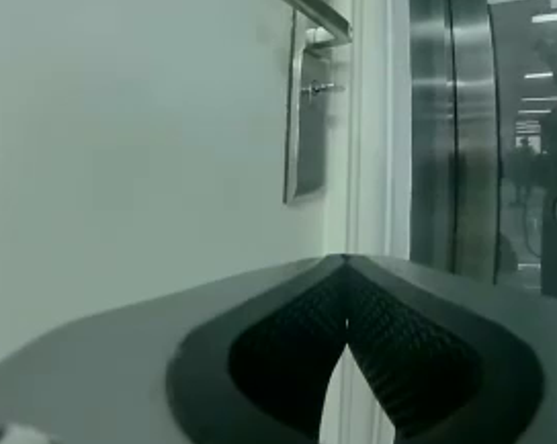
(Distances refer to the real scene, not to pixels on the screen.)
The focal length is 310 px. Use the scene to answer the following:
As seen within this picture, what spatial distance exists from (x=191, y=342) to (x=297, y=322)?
0.108 feet

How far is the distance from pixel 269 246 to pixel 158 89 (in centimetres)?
19.9

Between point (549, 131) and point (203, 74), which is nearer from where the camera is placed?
point (203, 74)

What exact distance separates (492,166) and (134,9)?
73.0 centimetres

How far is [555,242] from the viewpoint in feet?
1.815

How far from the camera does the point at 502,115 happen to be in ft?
1.844

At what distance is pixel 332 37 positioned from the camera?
0.987 feet

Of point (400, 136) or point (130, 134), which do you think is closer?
point (130, 134)

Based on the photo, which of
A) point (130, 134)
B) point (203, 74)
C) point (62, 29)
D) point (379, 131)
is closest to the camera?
point (62, 29)

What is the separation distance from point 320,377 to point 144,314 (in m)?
0.064

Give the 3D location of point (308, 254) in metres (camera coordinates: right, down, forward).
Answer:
(0.037, 0.042, 0.410)

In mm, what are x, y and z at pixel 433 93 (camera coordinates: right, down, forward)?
(321, -255, 548)

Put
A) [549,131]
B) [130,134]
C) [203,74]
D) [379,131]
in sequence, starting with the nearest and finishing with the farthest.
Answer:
[130,134]
[203,74]
[379,131]
[549,131]

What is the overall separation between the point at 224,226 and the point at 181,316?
0.218 metres

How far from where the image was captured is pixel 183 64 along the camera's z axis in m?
0.229

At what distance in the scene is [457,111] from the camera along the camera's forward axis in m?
0.618

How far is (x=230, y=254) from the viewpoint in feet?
1.028

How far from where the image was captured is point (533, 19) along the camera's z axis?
1.471 feet

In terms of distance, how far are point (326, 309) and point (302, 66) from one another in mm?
296

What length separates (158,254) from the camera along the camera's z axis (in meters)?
0.255

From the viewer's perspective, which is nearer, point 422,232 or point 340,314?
point 340,314

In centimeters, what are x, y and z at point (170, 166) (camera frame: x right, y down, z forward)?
(-8.6, -4.0, 24.7)

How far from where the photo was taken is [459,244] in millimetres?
685
